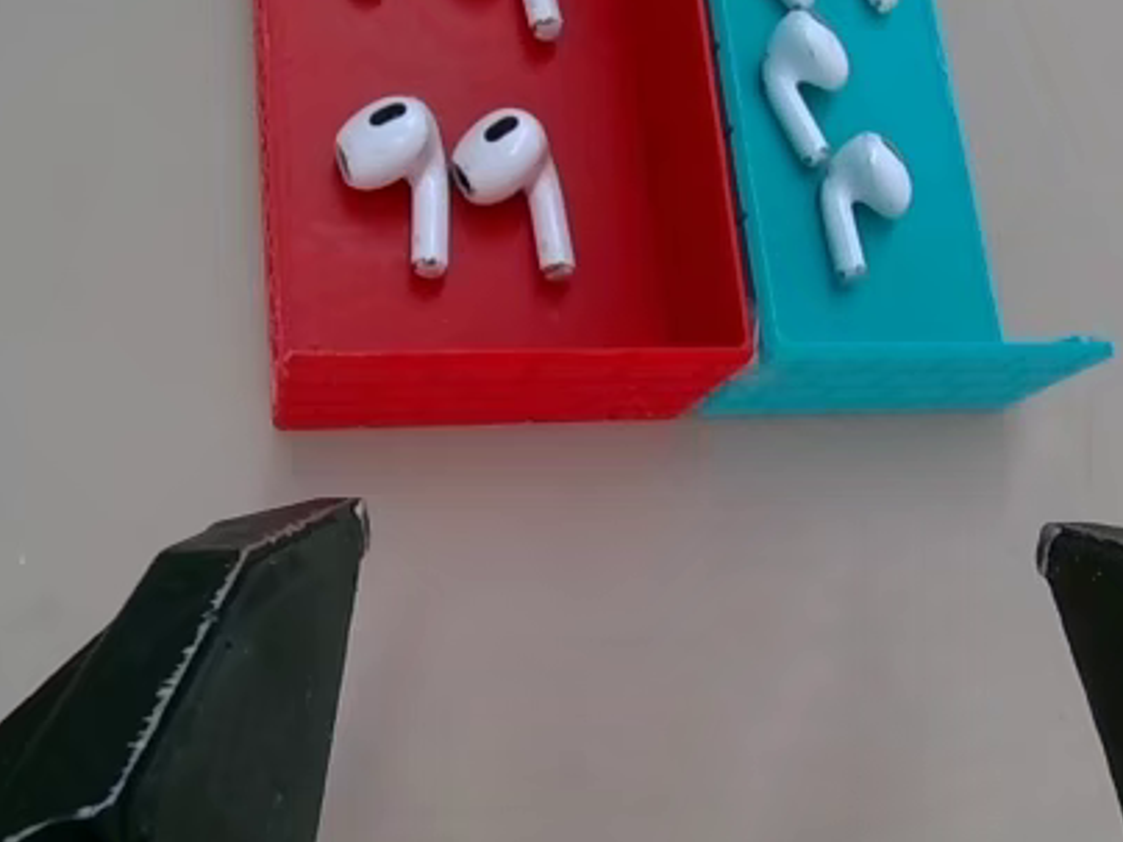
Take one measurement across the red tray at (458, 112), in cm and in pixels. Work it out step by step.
Actual size ≈ 7.7 cm
Endpoints: (263, 122), (715, 101)
Size in pixels = √((715 - 263)² + (122 - 101)²) = 452 px
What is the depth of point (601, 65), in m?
0.211
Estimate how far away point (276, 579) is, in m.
0.079
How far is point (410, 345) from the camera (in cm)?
18.4
